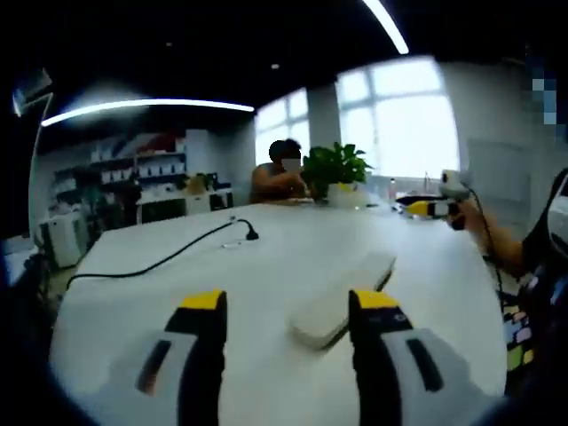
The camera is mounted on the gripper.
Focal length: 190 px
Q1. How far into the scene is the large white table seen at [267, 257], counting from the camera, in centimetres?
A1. 40 centimetres

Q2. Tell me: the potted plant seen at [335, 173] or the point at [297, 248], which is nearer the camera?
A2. the point at [297, 248]

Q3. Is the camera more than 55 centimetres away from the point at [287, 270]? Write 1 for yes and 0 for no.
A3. 0

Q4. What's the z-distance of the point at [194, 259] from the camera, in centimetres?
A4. 38 centimetres

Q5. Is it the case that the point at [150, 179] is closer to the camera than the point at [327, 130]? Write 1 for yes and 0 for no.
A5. 0

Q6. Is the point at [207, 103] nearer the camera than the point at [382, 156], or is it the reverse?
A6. the point at [382, 156]

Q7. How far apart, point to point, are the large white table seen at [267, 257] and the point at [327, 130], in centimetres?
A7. 281 centimetres

